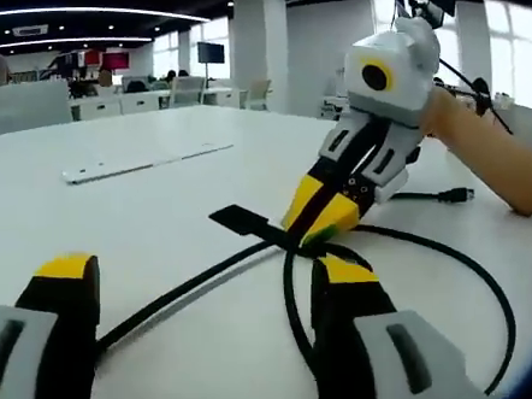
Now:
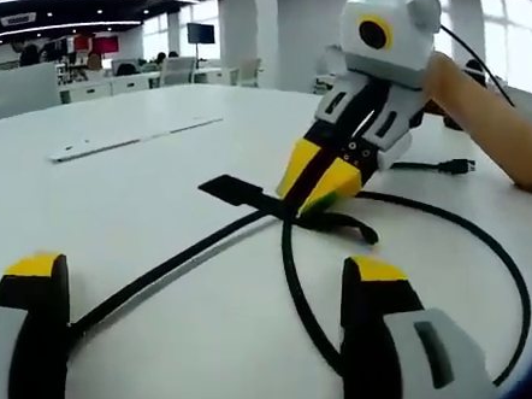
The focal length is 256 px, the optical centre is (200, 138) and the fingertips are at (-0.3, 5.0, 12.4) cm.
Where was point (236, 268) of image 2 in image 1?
[241, 294]
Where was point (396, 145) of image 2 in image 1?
[393, 181]
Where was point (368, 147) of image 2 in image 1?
[366, 184]
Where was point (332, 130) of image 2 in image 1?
[334, 167]
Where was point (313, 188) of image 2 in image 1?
[314, 221]
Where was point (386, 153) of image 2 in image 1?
[383, 189]
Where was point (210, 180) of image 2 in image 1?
[219, 209]
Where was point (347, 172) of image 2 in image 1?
[346, 207]
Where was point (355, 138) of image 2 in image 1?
[355, 174]
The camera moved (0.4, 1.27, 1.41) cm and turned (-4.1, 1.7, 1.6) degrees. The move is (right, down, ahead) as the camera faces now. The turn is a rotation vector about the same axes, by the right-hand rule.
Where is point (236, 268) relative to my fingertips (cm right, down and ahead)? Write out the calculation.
Same point in image 1: (241, 294)
Lens distortion: too large to triangulate
Depth by eye ~ 12.2 cm
Right of the camera ~ 1.9 cm
Down from the camera ~ 6.9 cm
Offset = (right, down, depth) - fingertips = (1.9, 6.9, 12.2) - (-0.3, 5.0, 12.4) = (2.2, 1.9, -0.2) cm
Would the fingertips close on that exact spot? no
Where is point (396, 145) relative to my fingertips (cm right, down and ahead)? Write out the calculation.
Same point in image 1: (393, 181)
Lens distortion: too large to triangulate
Depth by eye ~ 13.5 cm
Right of the camera ~ 13.2 cm
Down from the camera ~ 0.5 cm
Offset = (right, down, depth) - fingertips = (13.2, 0.5, 13.5) - (-0.3, 5.0, 12.4) = (13.5, -4.5, 1.1) cm
Would the fingertips close on that exact spot? no
